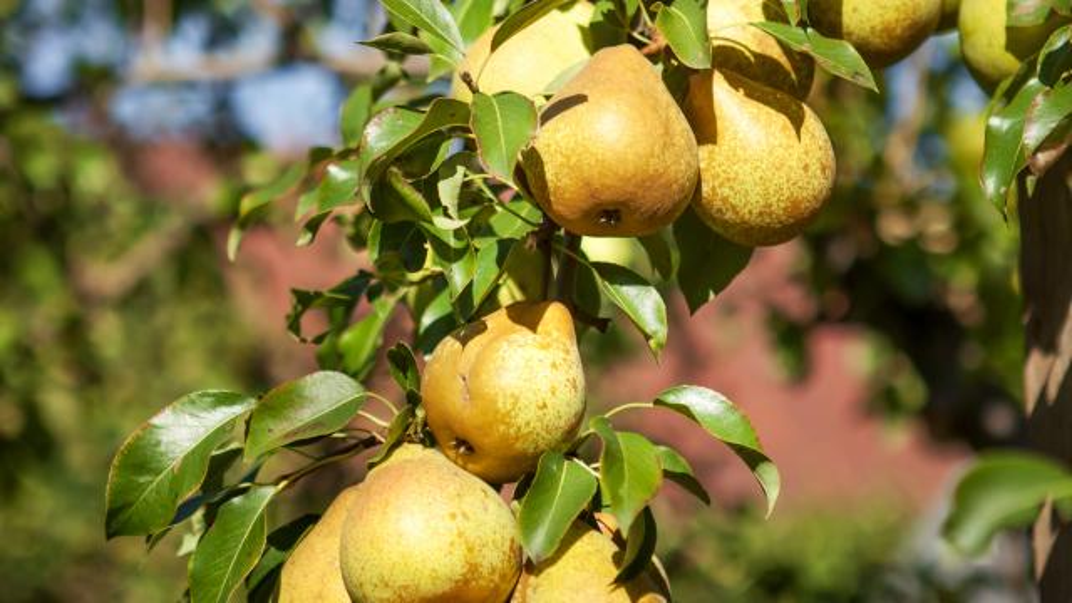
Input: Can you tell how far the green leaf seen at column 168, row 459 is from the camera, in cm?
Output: approx. 90.8 centimetres
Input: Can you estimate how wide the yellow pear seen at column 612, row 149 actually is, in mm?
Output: approx. 79 millimetres
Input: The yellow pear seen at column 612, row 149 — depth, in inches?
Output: approx. 33.3 inches
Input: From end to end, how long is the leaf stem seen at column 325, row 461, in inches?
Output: approx. 1.9 inches
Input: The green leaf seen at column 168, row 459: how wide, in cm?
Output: approx. 3.7 centimetres
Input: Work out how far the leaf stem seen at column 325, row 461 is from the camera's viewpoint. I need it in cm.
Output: approx. 89.6 centimetres
